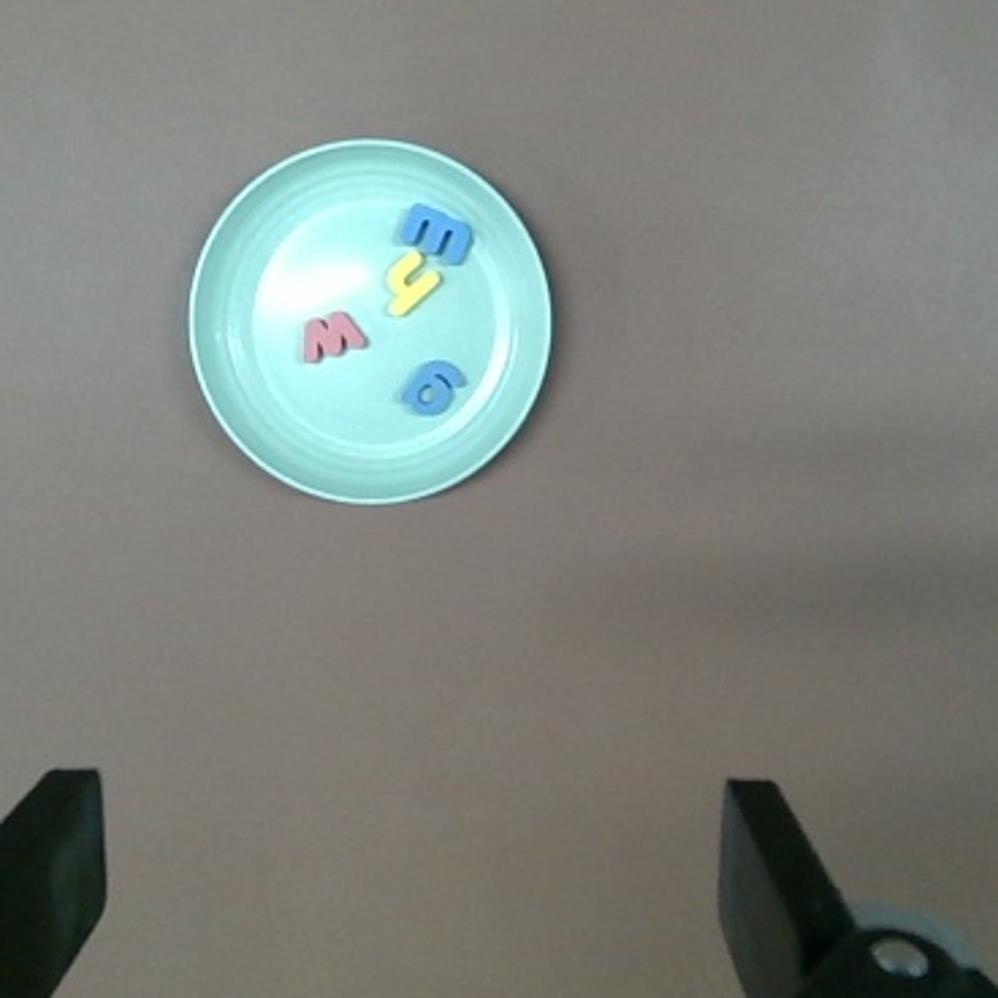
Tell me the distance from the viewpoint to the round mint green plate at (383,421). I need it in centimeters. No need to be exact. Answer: 60 centimeters.
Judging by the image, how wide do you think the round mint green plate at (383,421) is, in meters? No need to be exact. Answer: 0.20 meters.
